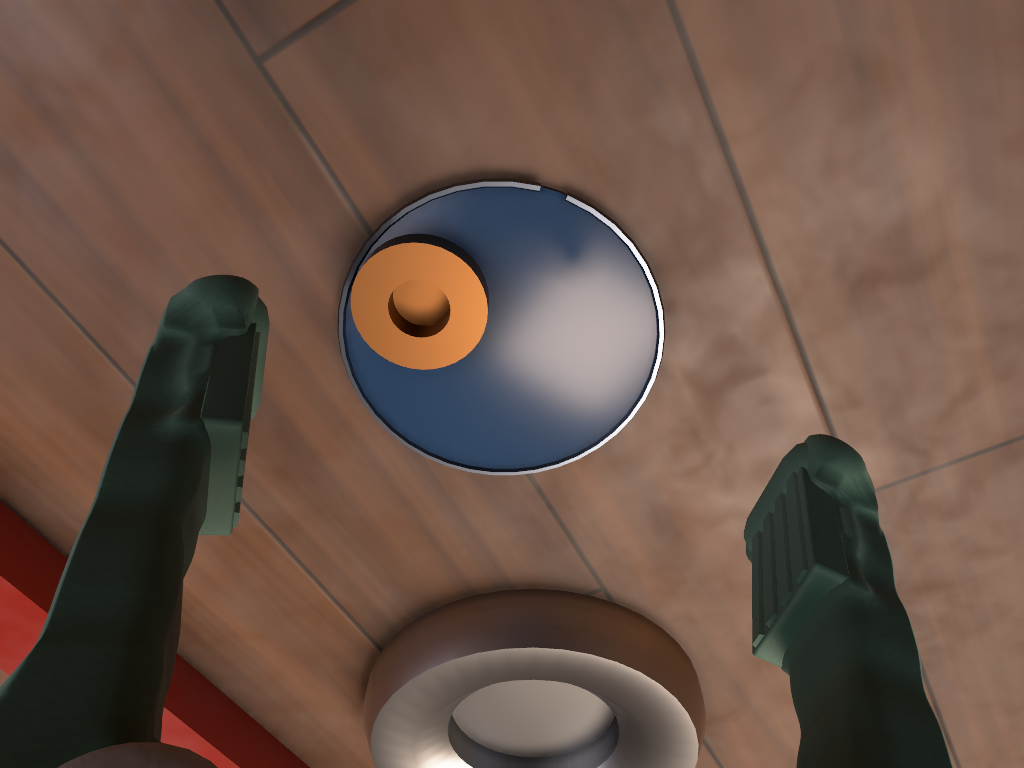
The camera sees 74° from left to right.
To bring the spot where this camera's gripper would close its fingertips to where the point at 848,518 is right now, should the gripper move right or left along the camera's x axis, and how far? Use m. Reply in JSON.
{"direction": "right", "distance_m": 0.055}

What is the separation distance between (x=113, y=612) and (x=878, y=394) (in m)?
0.273

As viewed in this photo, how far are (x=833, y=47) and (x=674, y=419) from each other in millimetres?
140

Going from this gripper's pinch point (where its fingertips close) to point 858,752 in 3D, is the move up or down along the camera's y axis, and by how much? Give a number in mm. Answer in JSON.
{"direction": "down", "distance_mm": 36}

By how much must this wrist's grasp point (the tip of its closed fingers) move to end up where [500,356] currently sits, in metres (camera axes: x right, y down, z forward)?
(-0.007, -0.017, 0.124)

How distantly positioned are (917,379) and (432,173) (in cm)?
20.0

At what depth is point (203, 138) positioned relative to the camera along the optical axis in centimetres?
22.6

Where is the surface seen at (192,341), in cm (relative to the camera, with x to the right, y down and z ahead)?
(-5.0, -0.7, 10.7)

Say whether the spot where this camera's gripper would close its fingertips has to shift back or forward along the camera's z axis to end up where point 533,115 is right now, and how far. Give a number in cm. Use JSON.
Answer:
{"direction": "forward", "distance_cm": 8.4}

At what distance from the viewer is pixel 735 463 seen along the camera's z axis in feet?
0.939

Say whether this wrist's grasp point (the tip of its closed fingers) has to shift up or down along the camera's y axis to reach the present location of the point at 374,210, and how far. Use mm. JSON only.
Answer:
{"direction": "up", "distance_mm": 67}

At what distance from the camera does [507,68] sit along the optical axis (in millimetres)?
213

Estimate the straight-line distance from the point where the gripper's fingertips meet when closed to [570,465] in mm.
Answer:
157

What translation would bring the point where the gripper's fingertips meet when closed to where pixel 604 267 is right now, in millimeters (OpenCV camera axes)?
(30, -48, 105)

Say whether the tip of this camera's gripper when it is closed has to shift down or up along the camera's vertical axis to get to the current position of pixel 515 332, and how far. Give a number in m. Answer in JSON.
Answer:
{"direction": "up", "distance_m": 0.026}

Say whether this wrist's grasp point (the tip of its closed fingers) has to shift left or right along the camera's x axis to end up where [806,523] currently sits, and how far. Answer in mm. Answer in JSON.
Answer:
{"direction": "right", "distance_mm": 46}

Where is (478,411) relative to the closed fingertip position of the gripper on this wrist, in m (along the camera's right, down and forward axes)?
(-0.016, 0.004, 0.136)

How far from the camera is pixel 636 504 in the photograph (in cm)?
29.8

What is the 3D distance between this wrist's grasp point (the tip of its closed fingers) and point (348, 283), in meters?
0.132

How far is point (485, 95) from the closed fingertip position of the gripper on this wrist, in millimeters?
129
